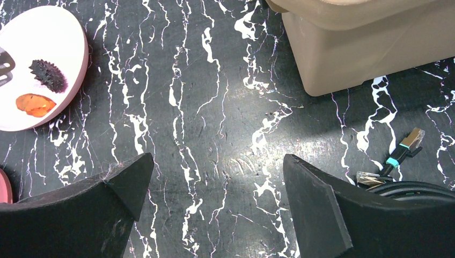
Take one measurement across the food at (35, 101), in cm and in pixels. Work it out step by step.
Physical size: about 3.1 cm
Endpoints: (31, 115), (38, 94)
Apparent size = sqrt((38 - 31)^2 + (115 - 94)^2) = 22 px
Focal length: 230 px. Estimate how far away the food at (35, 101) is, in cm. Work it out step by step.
Depth = focal length * physical size / apparent size = 230 * 3.1 / 22 = 32.4 cm
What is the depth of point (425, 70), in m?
0.236
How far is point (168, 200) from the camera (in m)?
0.273
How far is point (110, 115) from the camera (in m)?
0.319
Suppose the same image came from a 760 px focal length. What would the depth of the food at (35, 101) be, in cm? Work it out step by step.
Depth = focal length * physical size / apparent size = 760 * 3.1 / 22 = 107.1 cm
